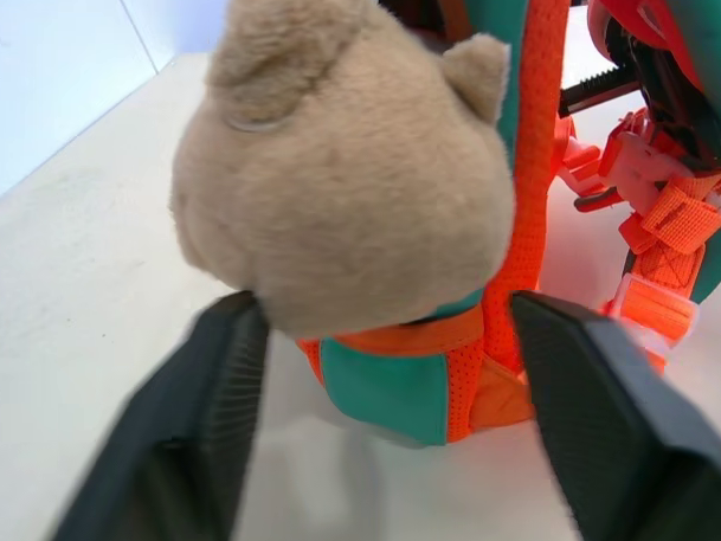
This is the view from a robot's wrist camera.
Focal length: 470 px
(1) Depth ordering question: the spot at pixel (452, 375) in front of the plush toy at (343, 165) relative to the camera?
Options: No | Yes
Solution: No
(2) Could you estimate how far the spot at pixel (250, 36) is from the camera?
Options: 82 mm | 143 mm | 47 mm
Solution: 82 mm
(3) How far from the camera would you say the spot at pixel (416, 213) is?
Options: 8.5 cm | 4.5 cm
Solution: 8.5 cm
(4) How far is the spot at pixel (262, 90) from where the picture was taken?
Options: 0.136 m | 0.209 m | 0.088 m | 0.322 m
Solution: 0.088 m
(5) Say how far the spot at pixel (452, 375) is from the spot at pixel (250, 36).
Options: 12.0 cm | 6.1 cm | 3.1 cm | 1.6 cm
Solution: 12.0 cm
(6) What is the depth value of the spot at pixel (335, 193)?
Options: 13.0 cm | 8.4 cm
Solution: 8.4 cm
